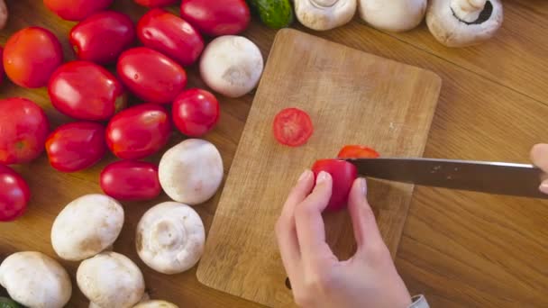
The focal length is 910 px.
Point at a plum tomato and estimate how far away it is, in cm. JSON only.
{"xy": [151, 75], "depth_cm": 73.9}
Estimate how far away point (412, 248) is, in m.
0.756
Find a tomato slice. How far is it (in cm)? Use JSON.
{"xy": [357, 152], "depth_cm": 73.9}
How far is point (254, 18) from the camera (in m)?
0.791
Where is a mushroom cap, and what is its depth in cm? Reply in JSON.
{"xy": [86, 227], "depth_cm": 72.9}
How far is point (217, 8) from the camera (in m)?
0.757
